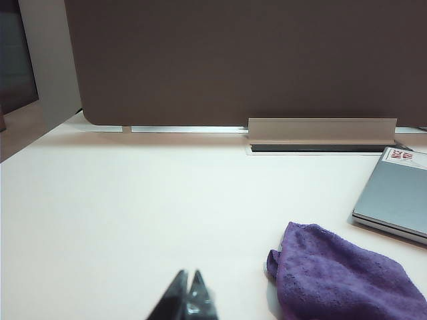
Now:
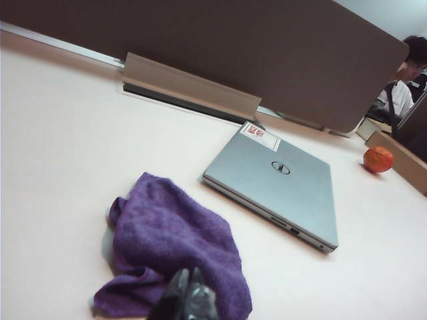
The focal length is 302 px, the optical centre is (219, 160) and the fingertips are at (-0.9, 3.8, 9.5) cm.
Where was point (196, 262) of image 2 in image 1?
[372, 310]
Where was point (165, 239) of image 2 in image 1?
[329, 288]
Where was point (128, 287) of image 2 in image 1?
out of view
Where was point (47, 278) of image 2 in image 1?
out of view
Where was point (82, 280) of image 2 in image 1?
out of view
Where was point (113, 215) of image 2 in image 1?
[270, 268]
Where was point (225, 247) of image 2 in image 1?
[403, 292]
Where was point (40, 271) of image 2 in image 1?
out of view
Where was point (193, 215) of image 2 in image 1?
[353, 259]
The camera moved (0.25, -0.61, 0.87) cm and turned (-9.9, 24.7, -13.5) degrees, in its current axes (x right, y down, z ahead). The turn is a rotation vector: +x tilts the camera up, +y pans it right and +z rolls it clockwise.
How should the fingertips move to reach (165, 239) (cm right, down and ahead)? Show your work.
Same point in image 1: (329, 288)
Lens distortion: small
With the camera's turn undone = (329, 288) rotated by (9.9, -24.7, 13.5) degrees = (169, 231)
Parallax in y = 231 - 239 = -8 px, too small to triangulate
Depth by eye ≈ 29.0 cm
Right of the camera = (x - centre x) * depth / focal length = (165 - 219) * 29.0 / 302 = -5.2 cm
Down from the camera = (y - centre y) * depth / focal length = (239 - 160) * 29.0 / 302 = 7.6 cm
From the fingertips = (right, down, depth) - fingertips = (-5.2, 7.6, 29.0) - (-0.9, 3.8, 9.5) = (-4.3, 3.8, 19.5) cm
Between the fingers? no
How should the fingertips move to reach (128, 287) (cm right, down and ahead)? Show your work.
Same point in image 1: out of view, so can't triangulate
Depth by eye ≈ 26.0 cm
Right of the camera = (x - centre x) * depth / focal length = (128 - 219) * 26.0 / 302 = -7.8 cm
Down from the camera = (y - centre y) * depth / focal length = (287 - 160) * 26.0 / 302 = 10.9 cm
From the fingertips = (right, down, depth) - fingertips = (-7.8, 10.9, 26.0) - (-0.9, 3.8, 9.5) = (-6.9, 7.1, 16.5) cm
Between the fingers? no
